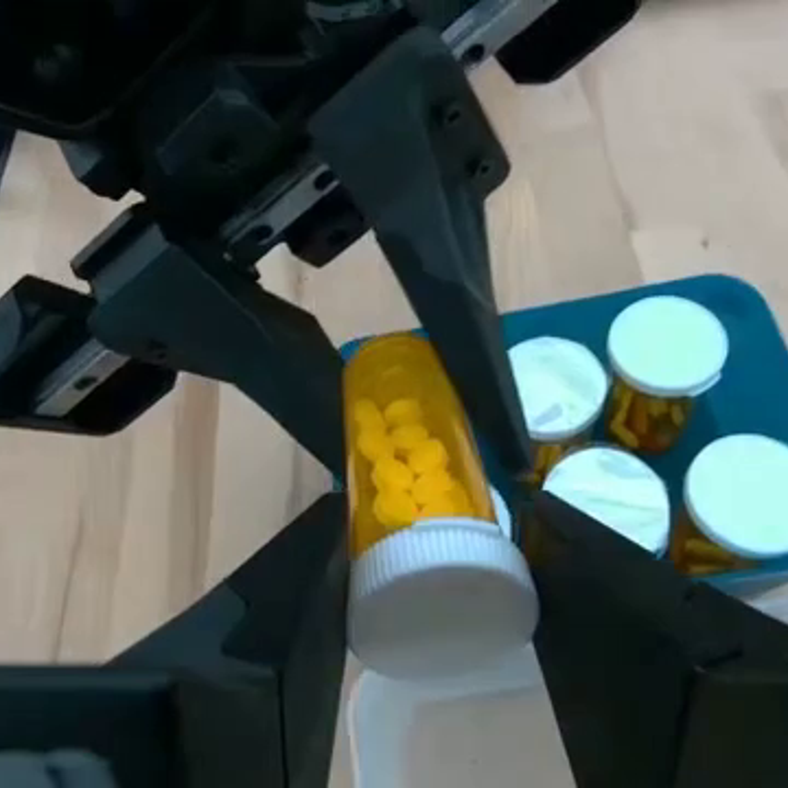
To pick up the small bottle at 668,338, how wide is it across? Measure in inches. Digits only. 1.5
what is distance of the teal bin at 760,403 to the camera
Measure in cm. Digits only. 27.3
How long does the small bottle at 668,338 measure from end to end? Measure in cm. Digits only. 6.5
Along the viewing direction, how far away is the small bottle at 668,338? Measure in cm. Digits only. 28.2
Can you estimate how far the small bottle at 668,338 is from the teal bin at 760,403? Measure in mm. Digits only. 42
